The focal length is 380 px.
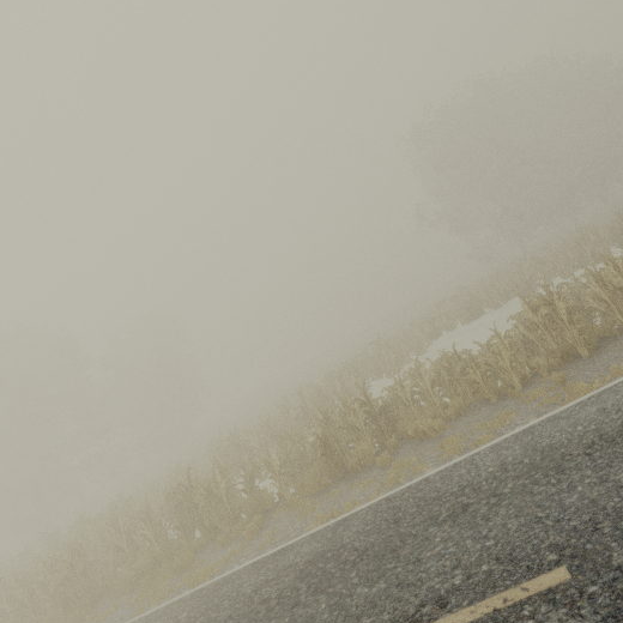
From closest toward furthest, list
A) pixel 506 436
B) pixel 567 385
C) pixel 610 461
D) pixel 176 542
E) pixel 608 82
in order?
pixel 610 461, pixel 506 436, pixel 567 385, pixel 176 542, pixel 608 82

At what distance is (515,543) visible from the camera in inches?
184

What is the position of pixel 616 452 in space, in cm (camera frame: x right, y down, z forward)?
(418, 192, 509)

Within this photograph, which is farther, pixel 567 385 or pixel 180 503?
pixel 180 503

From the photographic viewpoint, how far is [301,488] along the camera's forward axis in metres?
11.4

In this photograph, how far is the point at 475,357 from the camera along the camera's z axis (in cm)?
1141

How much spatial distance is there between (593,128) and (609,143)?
6081 mm

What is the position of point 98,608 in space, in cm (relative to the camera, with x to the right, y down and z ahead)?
(-607, 852, 1198)

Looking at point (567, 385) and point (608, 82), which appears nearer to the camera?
point (567, 385)

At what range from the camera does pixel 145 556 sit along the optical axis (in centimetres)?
1229

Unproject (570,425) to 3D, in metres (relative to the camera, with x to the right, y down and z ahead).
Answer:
(4.42, 1.93, 6.34)

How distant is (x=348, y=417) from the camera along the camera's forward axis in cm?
1151

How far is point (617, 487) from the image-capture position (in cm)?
454

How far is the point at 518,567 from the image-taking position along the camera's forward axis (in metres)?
4.35

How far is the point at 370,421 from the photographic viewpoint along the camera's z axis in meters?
11.2

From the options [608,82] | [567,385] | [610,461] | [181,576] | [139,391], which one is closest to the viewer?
[610,461]

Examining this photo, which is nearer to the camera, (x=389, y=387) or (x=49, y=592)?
(x=389, y=387)
